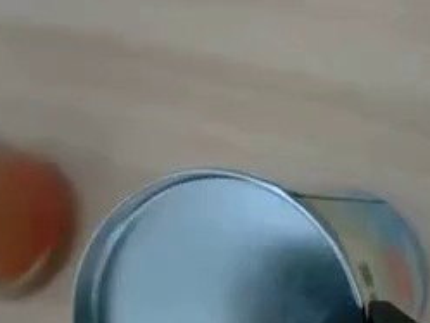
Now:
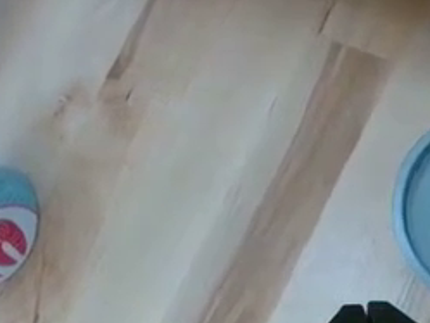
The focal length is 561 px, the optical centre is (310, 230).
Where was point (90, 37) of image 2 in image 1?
out of view
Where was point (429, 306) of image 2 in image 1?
out of view
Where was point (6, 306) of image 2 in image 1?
out of view
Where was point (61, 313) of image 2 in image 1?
out of view
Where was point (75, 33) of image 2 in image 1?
out of view
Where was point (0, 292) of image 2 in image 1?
out of view
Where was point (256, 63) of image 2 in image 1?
out of view
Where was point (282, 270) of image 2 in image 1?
out of view
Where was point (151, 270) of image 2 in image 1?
out of view
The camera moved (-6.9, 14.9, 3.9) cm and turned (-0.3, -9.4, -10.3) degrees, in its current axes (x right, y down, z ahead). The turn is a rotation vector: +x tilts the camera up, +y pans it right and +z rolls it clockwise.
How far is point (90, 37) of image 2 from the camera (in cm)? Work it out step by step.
Match in image 1: out of view, so can't triangulate
Estimated depth: about 28.2 cm
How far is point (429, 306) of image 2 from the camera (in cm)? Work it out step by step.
Match in image 1: out of view, so can't triangulate
Estimated depth: about 21.8 cm
